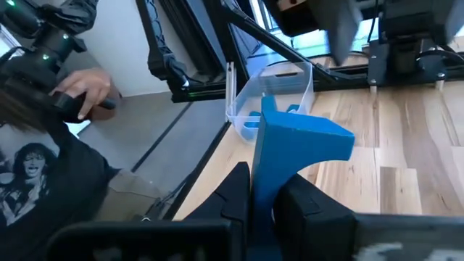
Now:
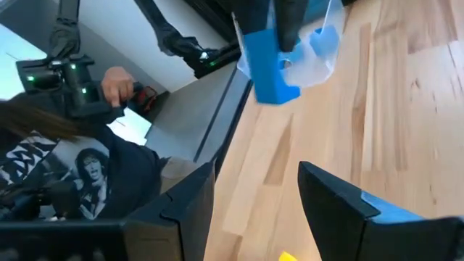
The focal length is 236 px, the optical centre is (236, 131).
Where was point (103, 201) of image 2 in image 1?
[33, 202]
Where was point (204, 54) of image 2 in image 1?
[187, 82]
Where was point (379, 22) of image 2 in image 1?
[335, 115]
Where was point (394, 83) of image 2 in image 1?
[338, 164]
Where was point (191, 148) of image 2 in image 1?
[129, 161]
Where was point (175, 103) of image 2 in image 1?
[125, 109]
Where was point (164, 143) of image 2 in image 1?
[100, 148]
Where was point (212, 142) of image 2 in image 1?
[155, 160]
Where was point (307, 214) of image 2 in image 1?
on the gripper
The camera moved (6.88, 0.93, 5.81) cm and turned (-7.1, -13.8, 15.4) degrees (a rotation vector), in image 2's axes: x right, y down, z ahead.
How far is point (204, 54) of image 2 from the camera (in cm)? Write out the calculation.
In image 1: (187, 82)
Lens distortion: small
With the camera's turn undone = (187, 82) rotated by (7.1, 13.8, -15.4) degrees = (228, 60)
Disparity in x = 228 - 204 = 24 px
Pixels from centre = 228 - 236 = -8 px
Depth = (focal length × move right - pixels from centre × move ahead) / disparity = (236 × 6.88 - (-8) × 5.81) / 24 = (1623.68 - (-46.48)) / 24 = 1670.16 / 24 = 69.6 cm
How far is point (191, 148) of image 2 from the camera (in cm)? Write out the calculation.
In image 1: (129, 161)
Lens distortion: small
With the camera's turn undone = (129, 161) rotated by (7.1, 13.8, -15.4) degrees = (199, 149)
Disparity in x = 199 - 191 = 8 px, too small to triangulate
Depth ≈ 241.2 cm
